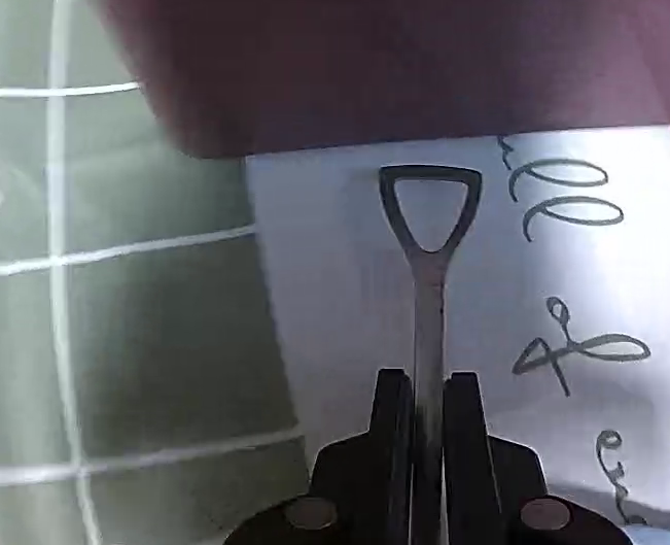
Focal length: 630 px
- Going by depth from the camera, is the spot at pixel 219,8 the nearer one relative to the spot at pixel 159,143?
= yep
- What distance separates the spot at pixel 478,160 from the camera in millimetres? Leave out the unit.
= 151
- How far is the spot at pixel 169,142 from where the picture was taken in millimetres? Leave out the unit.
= 155
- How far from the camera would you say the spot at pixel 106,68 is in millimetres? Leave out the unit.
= 160
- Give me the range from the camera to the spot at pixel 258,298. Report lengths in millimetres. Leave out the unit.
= 143
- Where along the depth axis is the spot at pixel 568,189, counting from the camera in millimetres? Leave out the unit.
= 147
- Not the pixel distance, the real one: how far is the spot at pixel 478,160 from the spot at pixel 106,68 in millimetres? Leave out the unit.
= 103
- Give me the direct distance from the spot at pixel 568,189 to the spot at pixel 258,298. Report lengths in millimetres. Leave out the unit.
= 79
